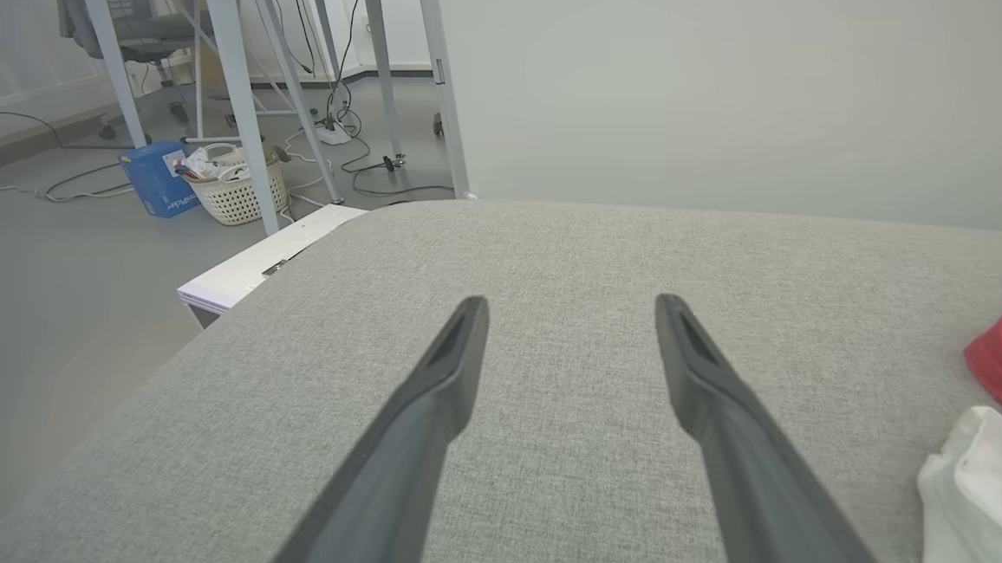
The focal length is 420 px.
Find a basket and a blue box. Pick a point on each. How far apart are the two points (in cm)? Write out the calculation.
Basket: at (229, 202), depth ≈ 116.5 cm
Blue box: at (167, 196), depth ≈ 125.5 cm
Offset in the image plane ≈ 27.7 cm
Depth offset = 125.5 − 116.5 = 9.0 cm
Total distance = √(offset in the image plane² + depth offset²) = √(27.7² + 9.0²) = 29.1 cm
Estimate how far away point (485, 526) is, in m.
0.175
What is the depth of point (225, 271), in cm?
69.9
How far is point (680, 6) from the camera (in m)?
0.500
